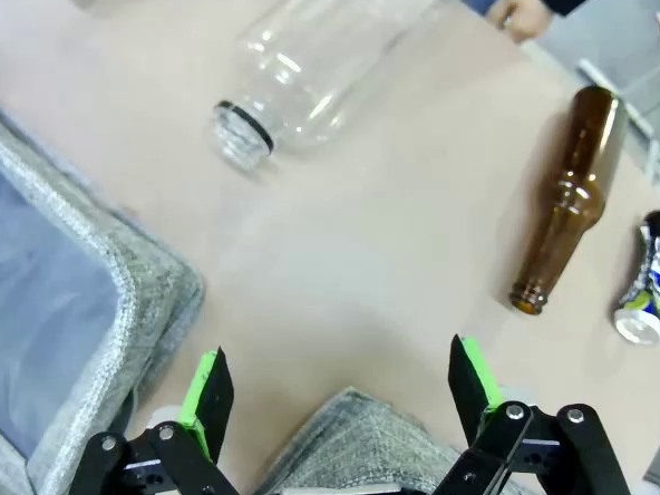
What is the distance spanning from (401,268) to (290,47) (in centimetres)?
17.5

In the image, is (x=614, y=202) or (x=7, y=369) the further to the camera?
(x=614, y=202)

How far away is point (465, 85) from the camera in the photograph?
0.284 meters

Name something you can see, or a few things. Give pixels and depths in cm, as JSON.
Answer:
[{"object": "dark blue can", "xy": [650, 279], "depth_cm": 25.2}]

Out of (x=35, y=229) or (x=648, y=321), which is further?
(x=648, y=321)

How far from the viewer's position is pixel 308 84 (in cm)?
26.6

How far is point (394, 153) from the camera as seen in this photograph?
26.8 centimetres

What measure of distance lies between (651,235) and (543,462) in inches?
11.34

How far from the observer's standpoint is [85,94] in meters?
0.244

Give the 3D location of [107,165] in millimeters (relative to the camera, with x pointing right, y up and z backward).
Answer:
(-149, 56, -241)

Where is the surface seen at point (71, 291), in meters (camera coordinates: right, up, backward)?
(-0.163, -0.027, -0.220)

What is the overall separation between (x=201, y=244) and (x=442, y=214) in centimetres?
15.9

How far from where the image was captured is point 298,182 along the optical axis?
257 mm

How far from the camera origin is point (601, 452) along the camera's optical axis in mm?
74

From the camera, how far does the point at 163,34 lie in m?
0.257

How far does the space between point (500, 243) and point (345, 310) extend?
12.1 centimetres

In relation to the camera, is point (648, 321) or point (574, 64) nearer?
point (648, 321)

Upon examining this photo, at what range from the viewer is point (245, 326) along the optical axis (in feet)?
0.790
